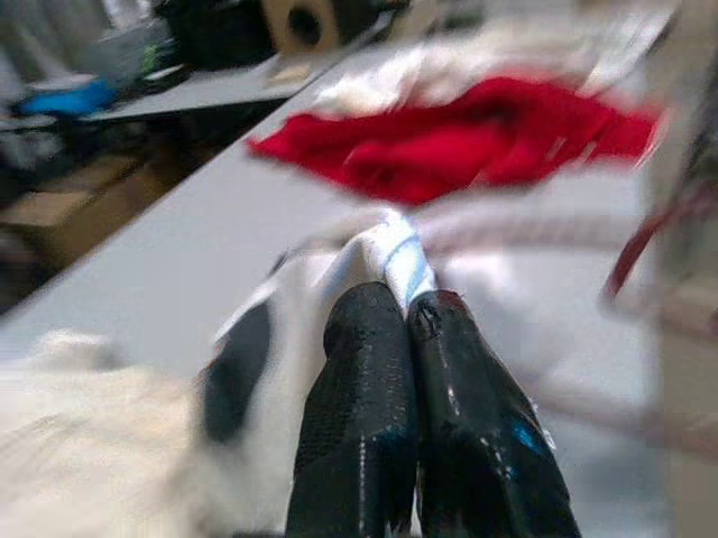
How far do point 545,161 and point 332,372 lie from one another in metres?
0.525

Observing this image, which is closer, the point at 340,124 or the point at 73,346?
the point at 73,346

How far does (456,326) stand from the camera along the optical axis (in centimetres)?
7.4

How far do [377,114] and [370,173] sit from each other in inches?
3.75

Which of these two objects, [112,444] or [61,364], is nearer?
[112,444]

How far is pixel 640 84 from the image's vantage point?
0.641m

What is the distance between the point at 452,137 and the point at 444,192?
82mm

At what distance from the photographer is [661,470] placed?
0.867 feet

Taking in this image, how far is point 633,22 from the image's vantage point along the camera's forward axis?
2.418 ft

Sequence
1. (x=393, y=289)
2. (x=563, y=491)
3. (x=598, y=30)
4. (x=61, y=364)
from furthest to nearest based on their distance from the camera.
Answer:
(x=598, y=30) → (x=61, y=364) → (x=393, y=289) → (x=563, y=491)

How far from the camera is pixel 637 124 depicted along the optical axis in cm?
53.1

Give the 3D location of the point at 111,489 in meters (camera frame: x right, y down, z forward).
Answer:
(-0.117, 0.103, 0.214)

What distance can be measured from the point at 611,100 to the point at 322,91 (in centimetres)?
59.7

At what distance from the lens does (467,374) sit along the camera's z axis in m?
0.064

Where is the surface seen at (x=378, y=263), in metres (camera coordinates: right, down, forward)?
(0.004, -0.001, 0.095)

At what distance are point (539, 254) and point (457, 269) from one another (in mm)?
77

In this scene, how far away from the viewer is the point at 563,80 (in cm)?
57.7

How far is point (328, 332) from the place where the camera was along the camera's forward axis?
0.267 feet

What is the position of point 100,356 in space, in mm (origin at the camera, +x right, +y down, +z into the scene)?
(-240, 80, 421)

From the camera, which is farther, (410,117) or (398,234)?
(410,117)

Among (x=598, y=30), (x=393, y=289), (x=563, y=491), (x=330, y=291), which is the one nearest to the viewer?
(x=563, y=491)

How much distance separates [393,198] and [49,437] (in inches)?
16.07

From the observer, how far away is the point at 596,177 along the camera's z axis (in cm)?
50.1
